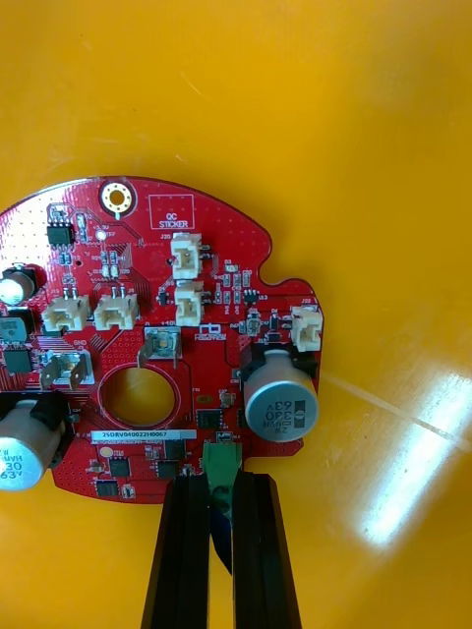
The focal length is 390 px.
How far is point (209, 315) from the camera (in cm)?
9.2
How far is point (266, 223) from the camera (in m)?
0.097
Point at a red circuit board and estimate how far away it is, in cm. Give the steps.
Pixel: (233, 252)
Opposite edges: (28, 340), (289, 340)
Size in the image = 289 - 28 = 261 px
Actual size ≈ 6.3 cm
Depth = focal length × actual size / size in the image = 390 × 6.3 / 261 = 9.4 cm
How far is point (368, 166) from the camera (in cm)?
9.4
